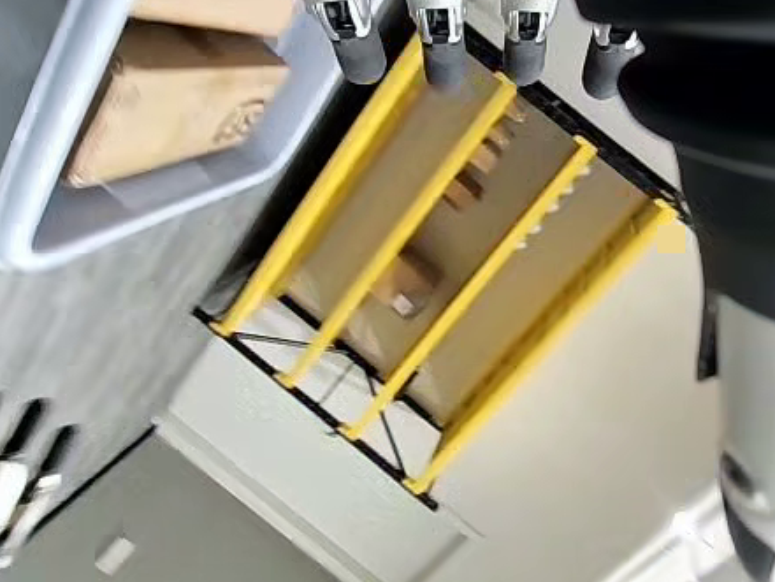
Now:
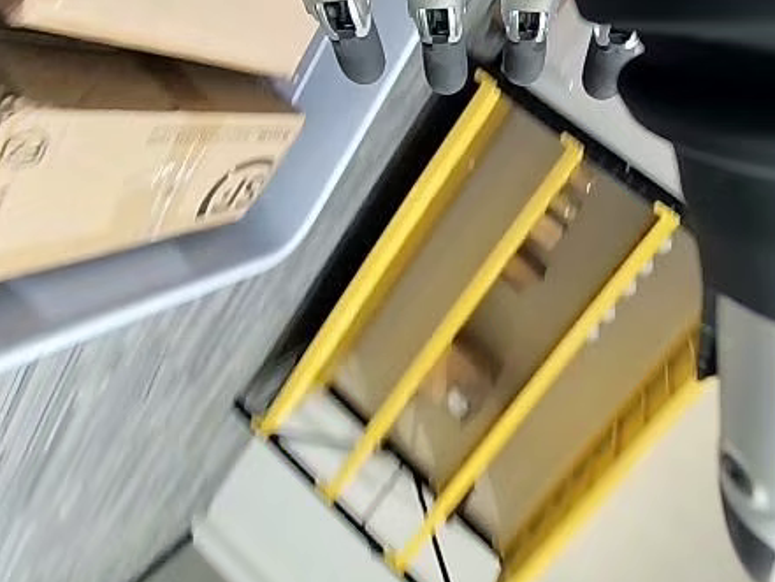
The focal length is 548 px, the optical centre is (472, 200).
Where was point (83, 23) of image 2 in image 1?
[151, 1]
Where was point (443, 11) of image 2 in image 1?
on the gripper
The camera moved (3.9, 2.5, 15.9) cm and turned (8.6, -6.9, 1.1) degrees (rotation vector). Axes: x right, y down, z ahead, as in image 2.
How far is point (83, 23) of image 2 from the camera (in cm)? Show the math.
In image 1: (151, 1)
Lens distortion: small
Corrected for the turn = (151, 1) rotated by (-8.6, 6.9, -1.1) degrees = (242, 104)
Disparity in x = 242 - 83 = 159 px
Pixels from centre = 242 - 472 = -230 px
Depth = (focal length * move right - pixels from centre * move ahead) / disparity = (548 * 3.9 - (-230) * 15.9) / 159 = (2137.2 - (-3657)) / 159 = 5794.2 / 159 = 36.4 cm
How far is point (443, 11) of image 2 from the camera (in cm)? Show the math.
In image 1: it moves with the camera, so can't triangulate
Depth by eye ≈ 16.0 cm
